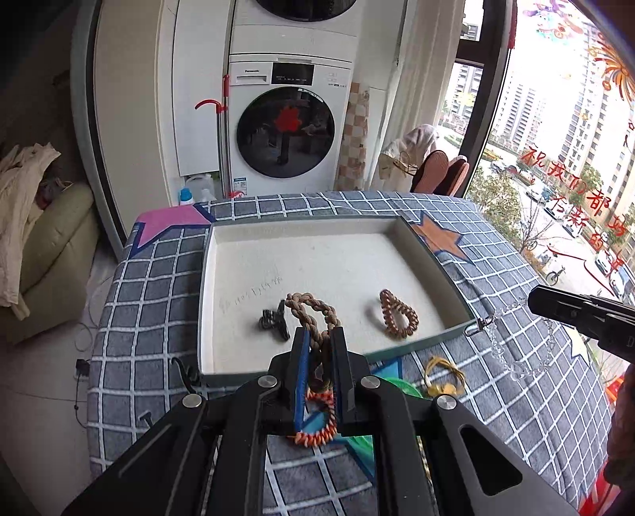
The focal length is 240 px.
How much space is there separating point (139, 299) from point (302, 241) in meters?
0.24

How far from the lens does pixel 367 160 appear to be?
142.8cm

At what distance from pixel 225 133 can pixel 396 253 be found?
0.86 meters

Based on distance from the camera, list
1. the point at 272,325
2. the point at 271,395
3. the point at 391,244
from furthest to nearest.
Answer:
the point at 391,244 > the point at 272,325 > the point at 271,395

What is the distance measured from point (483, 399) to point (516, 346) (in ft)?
0.36

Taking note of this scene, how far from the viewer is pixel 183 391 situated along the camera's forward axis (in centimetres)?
18.2

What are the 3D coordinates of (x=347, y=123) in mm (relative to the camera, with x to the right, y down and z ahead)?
(154, -820, 1176)

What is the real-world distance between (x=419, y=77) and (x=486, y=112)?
1.187ft

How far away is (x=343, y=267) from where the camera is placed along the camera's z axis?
1.057 feet

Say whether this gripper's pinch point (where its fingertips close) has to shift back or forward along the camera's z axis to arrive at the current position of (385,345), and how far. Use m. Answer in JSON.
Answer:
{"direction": "forward", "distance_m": 0.115}

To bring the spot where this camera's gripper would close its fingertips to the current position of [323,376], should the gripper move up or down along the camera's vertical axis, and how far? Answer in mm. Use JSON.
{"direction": "down", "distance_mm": 18}

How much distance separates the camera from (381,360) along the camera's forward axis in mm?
232

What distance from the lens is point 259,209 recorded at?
396 millimetres

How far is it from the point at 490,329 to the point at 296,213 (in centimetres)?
34.9

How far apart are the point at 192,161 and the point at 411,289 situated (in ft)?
3.91

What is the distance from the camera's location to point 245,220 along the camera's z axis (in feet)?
1.06

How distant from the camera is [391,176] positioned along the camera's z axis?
1.03 meters

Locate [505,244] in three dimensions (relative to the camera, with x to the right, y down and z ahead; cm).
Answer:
(42.6, -6.3, 44.5)

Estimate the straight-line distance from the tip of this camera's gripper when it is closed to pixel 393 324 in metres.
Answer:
0.15

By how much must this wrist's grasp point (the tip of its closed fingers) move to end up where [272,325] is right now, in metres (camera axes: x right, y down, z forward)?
(-0.047, 0.019, 0.107)

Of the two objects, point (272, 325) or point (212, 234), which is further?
point (212, 234)

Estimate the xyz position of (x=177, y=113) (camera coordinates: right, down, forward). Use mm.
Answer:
(-662, -731, 816)

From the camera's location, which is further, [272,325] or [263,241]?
[263,241]

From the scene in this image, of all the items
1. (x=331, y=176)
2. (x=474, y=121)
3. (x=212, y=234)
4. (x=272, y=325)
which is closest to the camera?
(x=272, y=325)

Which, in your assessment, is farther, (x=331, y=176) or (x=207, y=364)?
(x=331, y=176)

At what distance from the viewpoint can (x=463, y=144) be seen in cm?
93.5

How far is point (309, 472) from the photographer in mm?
149
